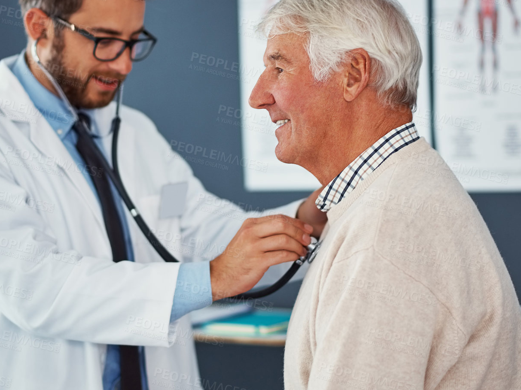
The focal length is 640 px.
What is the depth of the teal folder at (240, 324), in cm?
235.2
